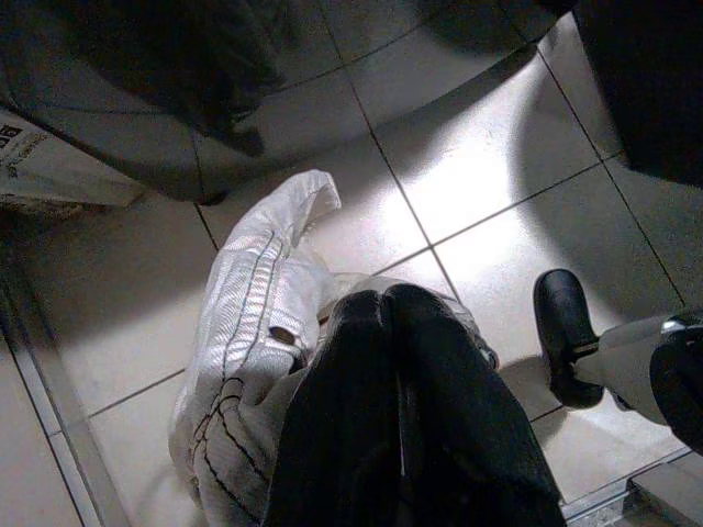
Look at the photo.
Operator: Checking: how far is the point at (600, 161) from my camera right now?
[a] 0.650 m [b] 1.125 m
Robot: a
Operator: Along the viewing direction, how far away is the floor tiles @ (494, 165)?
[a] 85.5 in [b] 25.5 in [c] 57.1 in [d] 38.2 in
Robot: b
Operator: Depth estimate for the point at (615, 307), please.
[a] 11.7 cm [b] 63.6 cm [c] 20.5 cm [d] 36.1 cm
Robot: b
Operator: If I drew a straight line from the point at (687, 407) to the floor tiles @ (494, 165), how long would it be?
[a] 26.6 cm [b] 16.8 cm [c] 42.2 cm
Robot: c
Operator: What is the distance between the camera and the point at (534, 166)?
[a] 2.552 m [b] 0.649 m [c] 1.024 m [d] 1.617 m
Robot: b
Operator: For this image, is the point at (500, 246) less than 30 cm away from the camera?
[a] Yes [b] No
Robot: b
